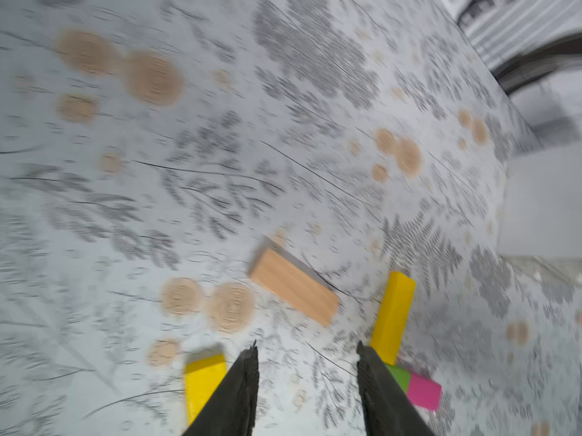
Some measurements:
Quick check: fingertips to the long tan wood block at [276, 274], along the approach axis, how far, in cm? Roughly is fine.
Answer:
11
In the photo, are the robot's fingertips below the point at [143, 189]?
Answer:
yes
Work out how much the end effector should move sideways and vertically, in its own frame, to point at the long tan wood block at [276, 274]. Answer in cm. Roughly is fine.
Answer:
2 to the left; 5 down
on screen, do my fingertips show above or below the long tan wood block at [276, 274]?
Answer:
below
